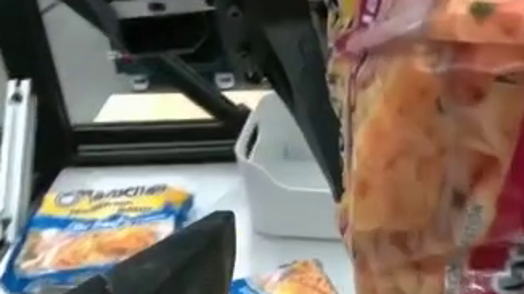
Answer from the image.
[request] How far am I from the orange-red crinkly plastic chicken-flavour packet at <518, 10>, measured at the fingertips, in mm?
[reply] 57 mm
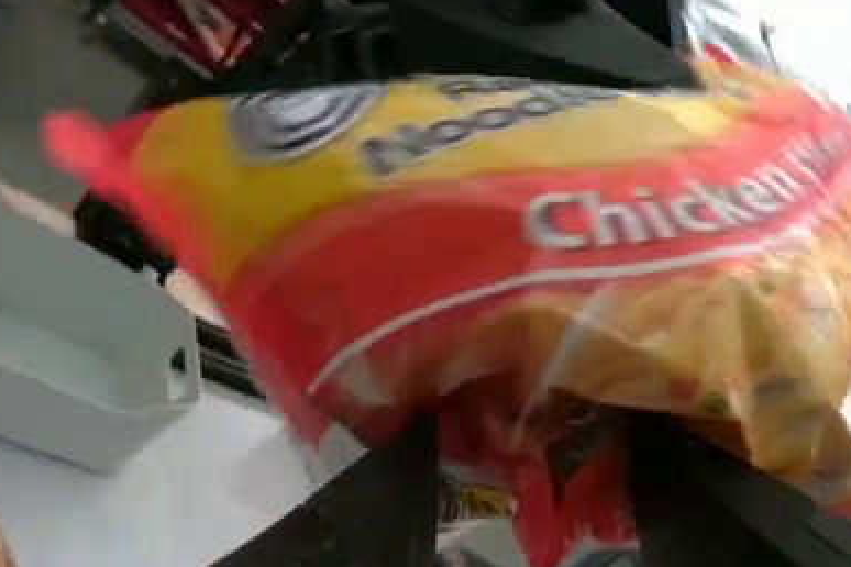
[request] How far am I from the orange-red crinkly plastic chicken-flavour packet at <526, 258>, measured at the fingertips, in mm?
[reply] 30 mm
